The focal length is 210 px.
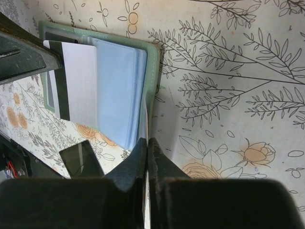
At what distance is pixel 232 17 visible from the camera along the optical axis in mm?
126

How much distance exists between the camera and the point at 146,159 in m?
0.102

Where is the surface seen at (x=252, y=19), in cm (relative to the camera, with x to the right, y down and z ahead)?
(5.8, -5.5, 12.1)

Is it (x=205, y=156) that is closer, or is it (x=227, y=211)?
(x=227, y=211)

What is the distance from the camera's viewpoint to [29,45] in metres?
0.186

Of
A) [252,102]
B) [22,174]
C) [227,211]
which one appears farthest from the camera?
[22,174]

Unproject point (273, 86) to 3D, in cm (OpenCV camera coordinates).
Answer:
(7.2, -1.7, 12.4)

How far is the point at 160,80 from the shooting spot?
0.551 ft

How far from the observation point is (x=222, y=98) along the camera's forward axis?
0.472 feet

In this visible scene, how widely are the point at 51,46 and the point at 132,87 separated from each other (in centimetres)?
9.3

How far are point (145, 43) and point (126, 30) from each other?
0.024 m

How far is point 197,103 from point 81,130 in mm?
159

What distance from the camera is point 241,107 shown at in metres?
0.138

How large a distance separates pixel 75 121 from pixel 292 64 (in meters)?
0.200

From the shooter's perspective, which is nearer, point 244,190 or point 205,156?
point 244,190

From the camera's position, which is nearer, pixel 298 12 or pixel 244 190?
pixel 244 190

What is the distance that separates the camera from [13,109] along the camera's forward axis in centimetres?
35.7

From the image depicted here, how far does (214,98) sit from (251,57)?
35mm

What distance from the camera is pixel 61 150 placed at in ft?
0.971

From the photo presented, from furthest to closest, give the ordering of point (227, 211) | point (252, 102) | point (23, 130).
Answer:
point (23, 130)
point (252, 102)
point (227, 211)

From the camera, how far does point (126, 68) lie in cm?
17.2

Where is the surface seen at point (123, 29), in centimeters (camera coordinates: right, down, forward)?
(-2.5, -7.1, 17.4)

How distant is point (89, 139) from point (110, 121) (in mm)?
64
